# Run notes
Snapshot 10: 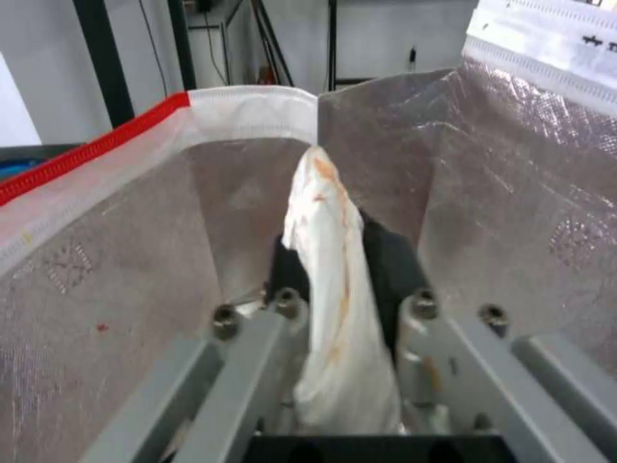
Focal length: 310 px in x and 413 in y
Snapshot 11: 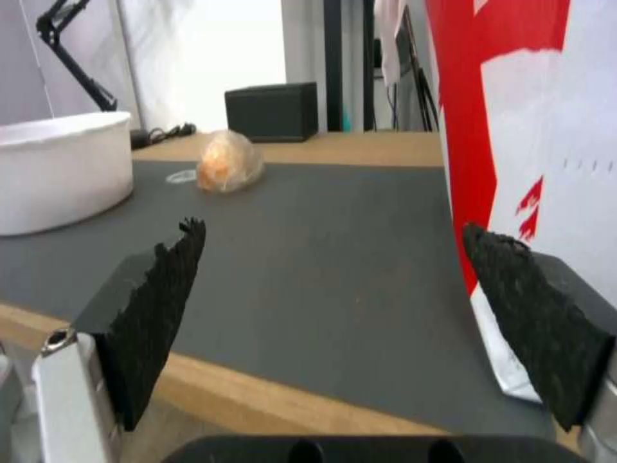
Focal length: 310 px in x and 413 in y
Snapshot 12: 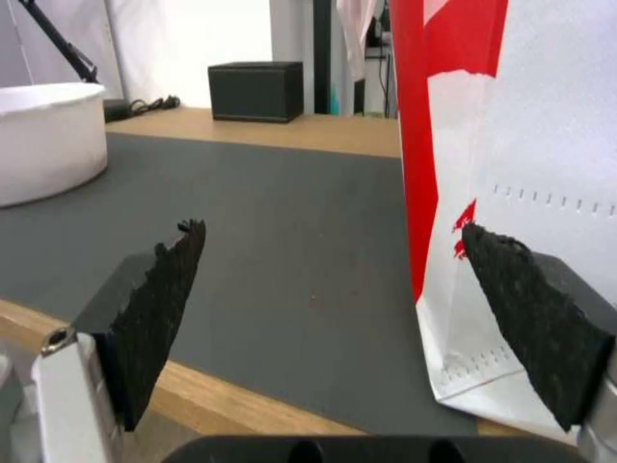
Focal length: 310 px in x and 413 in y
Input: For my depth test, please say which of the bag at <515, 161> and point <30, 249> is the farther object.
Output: Point <30, 249>.
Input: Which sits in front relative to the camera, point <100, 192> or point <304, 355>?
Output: Point <304, 355>.
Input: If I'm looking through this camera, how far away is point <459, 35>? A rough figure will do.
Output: 15 cm.
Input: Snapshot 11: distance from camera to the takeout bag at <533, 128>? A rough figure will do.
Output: 15 cm.
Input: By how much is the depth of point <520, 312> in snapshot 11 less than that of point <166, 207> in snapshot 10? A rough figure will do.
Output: 12 cm.
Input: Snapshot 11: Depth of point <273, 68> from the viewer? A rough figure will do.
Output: 84 cm.
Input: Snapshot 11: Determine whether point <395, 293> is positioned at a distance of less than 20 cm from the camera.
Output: No.
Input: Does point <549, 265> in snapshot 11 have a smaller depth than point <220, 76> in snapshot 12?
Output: Yes.
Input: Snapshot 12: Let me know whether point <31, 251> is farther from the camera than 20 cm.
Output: Yes.
